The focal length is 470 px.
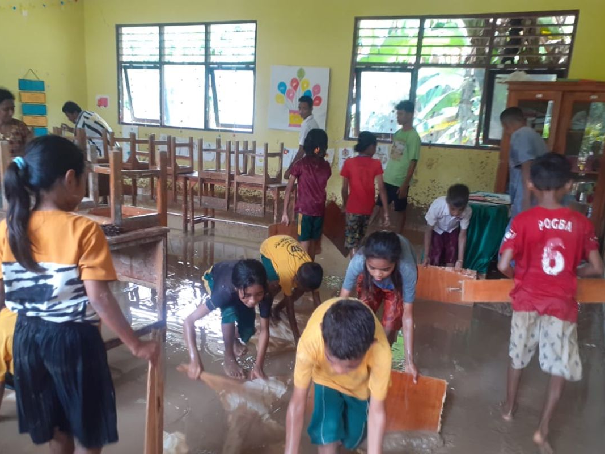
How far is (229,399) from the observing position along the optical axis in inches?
86.5

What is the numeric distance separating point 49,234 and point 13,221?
0.09 meters

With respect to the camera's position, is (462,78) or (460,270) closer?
(460,270)

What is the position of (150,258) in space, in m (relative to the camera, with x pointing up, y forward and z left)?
(-0.18, 2.63, 0.86)

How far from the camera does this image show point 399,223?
465cm

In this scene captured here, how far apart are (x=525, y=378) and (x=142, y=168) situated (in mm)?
4336

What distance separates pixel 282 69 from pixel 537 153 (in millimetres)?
3707

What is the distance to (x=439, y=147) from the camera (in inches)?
218

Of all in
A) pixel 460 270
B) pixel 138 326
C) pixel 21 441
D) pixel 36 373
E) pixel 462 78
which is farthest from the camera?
pixel 462 78

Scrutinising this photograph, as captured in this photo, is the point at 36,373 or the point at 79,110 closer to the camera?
the point at 36,373

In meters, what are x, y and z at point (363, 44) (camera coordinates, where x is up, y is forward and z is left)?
(2.22, 5.69, -0.74)

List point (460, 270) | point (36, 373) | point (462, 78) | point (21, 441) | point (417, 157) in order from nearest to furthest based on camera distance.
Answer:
1. point (36, 373)
2. point (21, 441)
3. point (460, 270)
4. point (417, 157)
5. point (462, 78)

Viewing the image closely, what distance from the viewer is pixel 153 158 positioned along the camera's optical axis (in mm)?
5250

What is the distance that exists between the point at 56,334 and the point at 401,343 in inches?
80.8

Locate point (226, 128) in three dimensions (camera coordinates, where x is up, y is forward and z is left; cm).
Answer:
(142, 671, 110)

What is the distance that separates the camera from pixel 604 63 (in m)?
4.70

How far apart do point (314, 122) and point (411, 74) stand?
1.68m

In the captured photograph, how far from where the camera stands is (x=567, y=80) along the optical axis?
14.4 ft

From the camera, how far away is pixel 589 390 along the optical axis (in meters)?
2.50

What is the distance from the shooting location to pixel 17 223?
122cm

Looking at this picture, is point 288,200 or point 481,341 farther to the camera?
point 288,200

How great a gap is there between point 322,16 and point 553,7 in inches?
101

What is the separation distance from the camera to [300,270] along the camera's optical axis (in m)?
2.47
